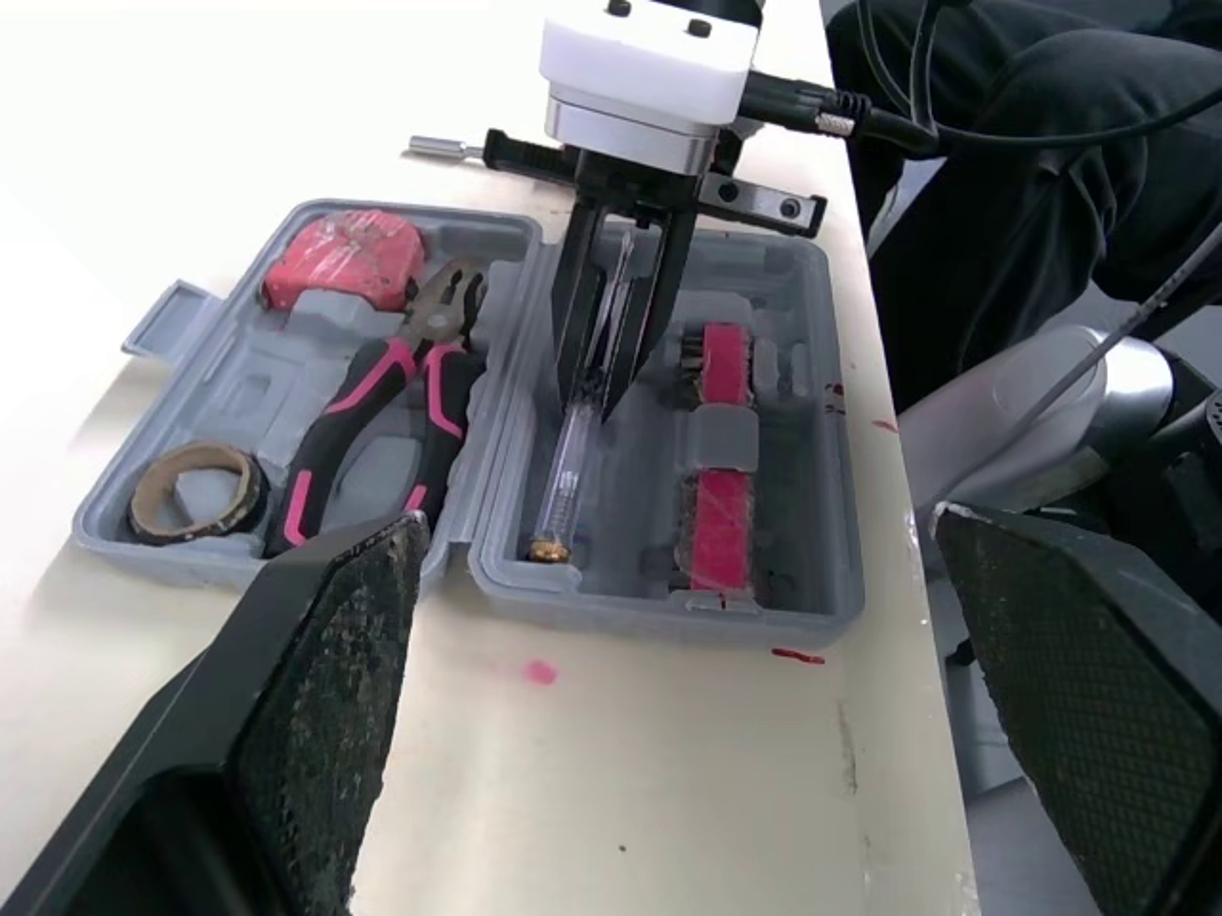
The tape roll @ (201, 457) and the grey plastic tool case @ (256, 371): which of them is farther from the lens? Answer: The grey plastic tool case is the more distant one.
Can you estimate how far the grey plastic tool case @ (256, 371) is from the tape roll @ (201, 457)? Answer: They're about 0.052 m apart.
Tell me how wide the tape roll @ (201, 457) is. Answer: Close to 0.043 m.
